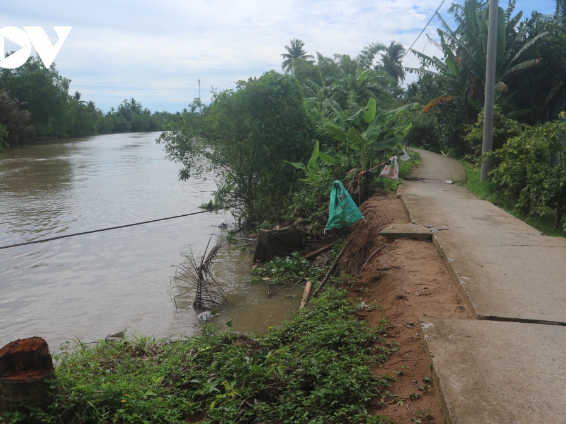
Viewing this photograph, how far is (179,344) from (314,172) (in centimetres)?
631

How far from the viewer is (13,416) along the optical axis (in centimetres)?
304

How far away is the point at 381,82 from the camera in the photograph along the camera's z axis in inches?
1219

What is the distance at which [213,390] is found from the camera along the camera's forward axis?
3538 mm

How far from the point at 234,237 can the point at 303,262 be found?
401 cm

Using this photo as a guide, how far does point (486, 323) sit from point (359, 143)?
690 cm

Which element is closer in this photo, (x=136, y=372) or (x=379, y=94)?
(x=136, y=372)

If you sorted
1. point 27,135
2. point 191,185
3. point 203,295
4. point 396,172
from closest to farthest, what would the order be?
point 203,295 < point 396,172 < point 191,185 < point 27,135

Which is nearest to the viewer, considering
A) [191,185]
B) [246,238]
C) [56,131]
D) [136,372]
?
[136,372]

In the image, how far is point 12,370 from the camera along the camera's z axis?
10.3 ft

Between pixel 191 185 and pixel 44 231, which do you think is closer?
pixel 44 231

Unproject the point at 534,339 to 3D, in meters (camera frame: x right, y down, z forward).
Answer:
(1.62, 0.82, 3.15)

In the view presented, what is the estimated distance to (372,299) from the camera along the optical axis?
5117mm

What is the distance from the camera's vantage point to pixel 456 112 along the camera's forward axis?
65.3ft

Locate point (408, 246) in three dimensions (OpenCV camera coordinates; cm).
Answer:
(150, 42, 592)

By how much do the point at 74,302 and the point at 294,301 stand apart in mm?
3750

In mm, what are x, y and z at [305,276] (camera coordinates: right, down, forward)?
(406, 1144, 8820)

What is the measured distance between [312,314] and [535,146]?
566 cm

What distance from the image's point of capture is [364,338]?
385 centimetres

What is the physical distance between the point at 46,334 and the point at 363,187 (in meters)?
6.22

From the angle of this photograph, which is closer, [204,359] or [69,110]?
[204,359]

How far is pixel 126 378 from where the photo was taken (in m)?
3.85

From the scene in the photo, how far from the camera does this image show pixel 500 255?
504cm
